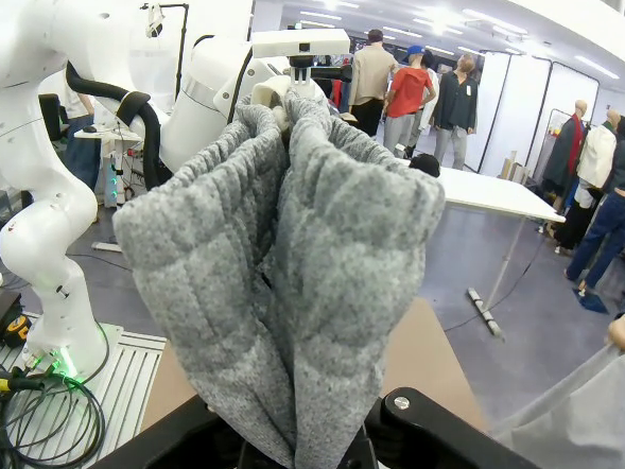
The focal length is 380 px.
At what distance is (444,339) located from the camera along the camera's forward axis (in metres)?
0.81

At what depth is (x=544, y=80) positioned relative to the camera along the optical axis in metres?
4.11

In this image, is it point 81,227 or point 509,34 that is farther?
point 509,34

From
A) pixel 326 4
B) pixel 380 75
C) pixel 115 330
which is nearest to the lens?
pixel 115 330

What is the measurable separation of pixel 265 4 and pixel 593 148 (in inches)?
213.70

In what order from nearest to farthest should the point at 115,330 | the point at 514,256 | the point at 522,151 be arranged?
the point at 115,330
the point at 514,256
the point at 522,151

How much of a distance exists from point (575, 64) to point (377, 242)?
246.12 inches

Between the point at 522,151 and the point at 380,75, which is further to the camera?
the point at 522,151

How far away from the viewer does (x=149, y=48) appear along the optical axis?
85.97 inches

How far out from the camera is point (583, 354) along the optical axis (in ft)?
6.77

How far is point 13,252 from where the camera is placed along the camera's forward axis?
1.584ft

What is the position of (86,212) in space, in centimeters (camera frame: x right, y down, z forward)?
(-42.6, -4.2, 64.0)

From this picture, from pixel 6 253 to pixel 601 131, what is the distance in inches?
158.55

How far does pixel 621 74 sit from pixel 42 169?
6.05 meters

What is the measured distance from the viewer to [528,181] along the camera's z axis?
4180 mm

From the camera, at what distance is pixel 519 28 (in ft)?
13.59

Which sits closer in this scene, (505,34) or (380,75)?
(380,75)

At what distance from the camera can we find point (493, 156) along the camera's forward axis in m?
5.20

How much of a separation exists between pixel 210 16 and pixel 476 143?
437.1cm

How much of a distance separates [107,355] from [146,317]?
1.31m

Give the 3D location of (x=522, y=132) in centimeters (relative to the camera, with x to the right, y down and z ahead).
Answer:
(285.0, -139.8, 457.1)

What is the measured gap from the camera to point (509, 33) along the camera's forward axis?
15.096ft

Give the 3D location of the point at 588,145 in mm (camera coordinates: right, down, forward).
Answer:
(2570, -833, 2875)
